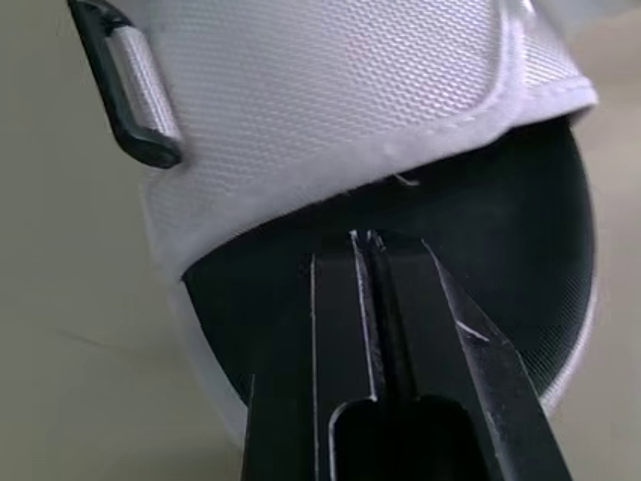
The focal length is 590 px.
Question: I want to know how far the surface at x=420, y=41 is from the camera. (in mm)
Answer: 98 millimeters

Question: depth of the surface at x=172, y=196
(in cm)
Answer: 10.3 centimeters

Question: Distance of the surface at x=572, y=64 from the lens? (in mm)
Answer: 110 millimeters

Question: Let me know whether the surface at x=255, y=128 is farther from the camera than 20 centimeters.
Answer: no

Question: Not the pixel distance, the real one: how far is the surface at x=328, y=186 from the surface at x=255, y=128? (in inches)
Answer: 0.7 inches

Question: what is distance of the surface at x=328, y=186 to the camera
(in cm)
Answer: 9.1 centimeters

